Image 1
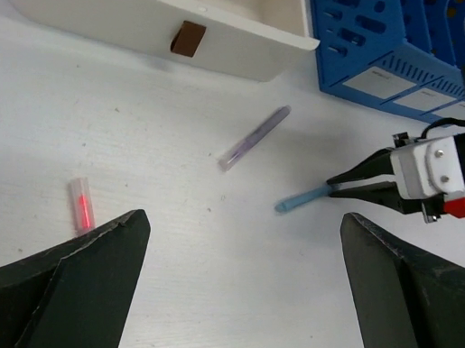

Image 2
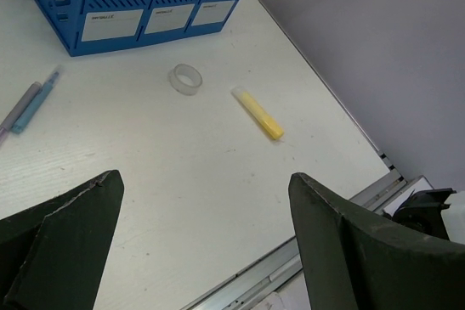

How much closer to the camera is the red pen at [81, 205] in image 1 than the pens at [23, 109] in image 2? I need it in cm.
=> 12.5 cm
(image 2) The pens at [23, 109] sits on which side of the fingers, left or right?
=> left
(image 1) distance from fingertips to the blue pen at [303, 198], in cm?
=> 26.2 cm
